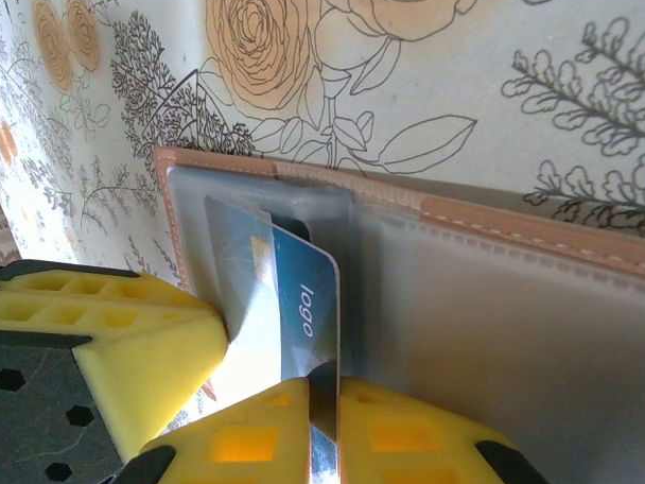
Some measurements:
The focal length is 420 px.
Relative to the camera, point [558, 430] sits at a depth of 7.0 centimetres.
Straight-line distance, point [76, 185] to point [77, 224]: 3.7 centimetres.
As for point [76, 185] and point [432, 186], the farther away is point [76, 185].
